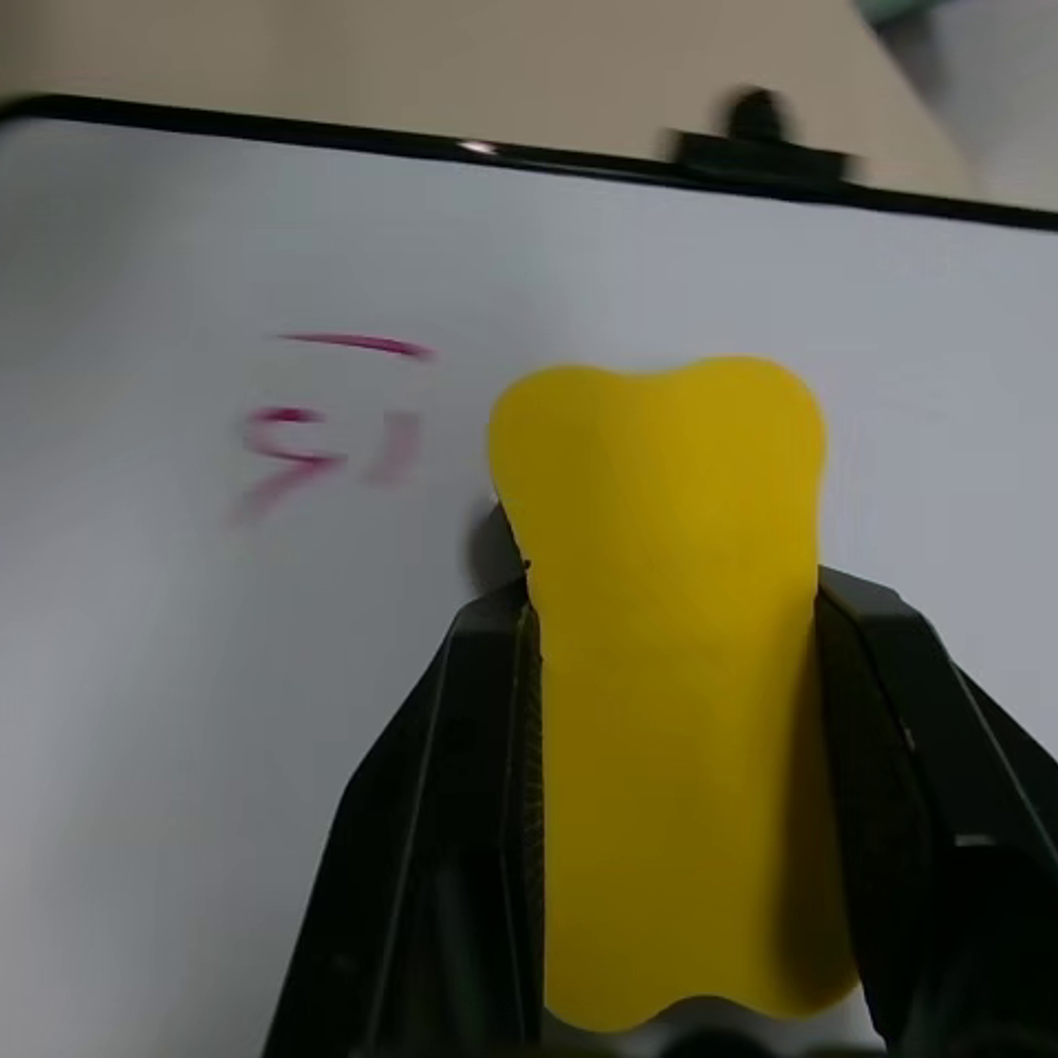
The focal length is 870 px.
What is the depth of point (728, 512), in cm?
9.5
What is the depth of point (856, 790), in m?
0.078
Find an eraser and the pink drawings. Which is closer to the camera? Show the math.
Eraser: pixel (664, 662), depth ≈ 8.9 cm
Pink drawings: pixel (329, 433), depth ≈ 10.9 cm
Compare the depths: 8.9 < 10.9
Closer: eraser
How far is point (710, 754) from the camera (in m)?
0.086
